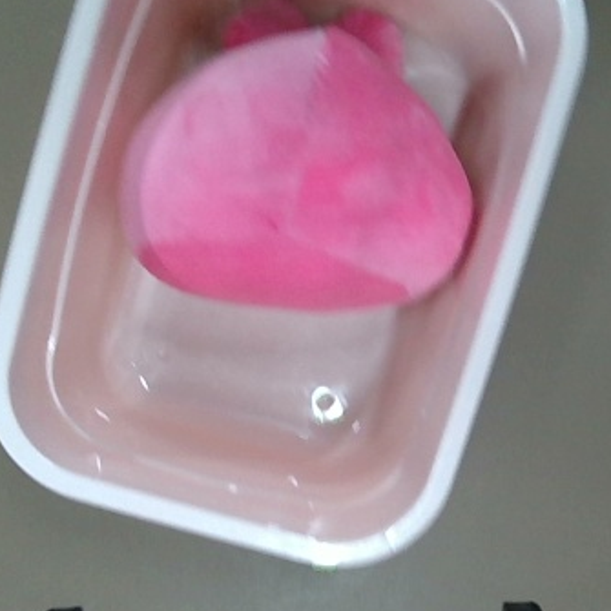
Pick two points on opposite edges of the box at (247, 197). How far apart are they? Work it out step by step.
Physical size ~ 23.7 cm
Endpoints: (39, 140), (520, 272)
Size in the image = sqrt((520 - 39)**2 + (272 - 140)**2) = 499 px
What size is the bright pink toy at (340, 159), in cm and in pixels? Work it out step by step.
Physical size ~ 17.1 cm
Endpoints: (134, 136), (464, 173)
Size in the image = sqrt((464 - 134)**2 + (173 - 136)**2) = 332 px
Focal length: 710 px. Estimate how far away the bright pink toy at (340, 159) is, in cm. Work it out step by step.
Depth = focal length * physical size / size in the image = 710 * 17.1 / 332 = 36.6 cm
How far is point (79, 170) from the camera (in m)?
0.351
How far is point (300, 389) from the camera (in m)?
0.471
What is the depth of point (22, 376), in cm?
34.9
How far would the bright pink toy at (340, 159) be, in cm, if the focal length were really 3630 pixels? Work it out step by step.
Depth = focal length * physical size / size in the image = 3630 * 17.1 / 332 = 187.0 cm
